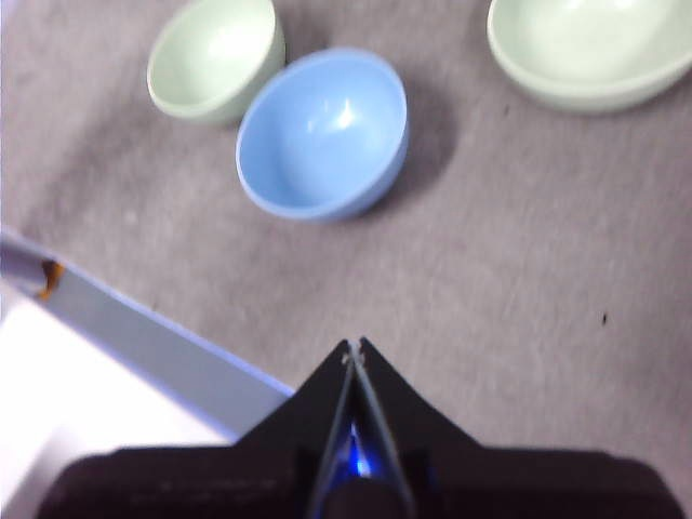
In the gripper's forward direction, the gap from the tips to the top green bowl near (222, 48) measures 16.3in.
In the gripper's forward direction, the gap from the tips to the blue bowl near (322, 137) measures 12.2in.
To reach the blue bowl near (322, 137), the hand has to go left.
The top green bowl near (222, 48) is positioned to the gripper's left.
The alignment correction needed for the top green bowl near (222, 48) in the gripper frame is 5.1in left and 3.6in up.
